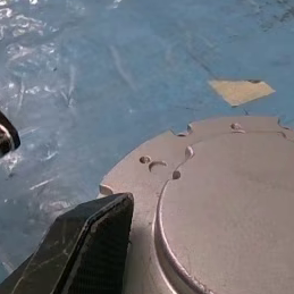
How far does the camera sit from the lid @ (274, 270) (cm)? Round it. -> 8 cm.
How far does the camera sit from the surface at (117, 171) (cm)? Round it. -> 12 cm.
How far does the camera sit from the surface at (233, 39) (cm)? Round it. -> 27 cm.
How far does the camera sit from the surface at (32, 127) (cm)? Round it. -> 24 cm.
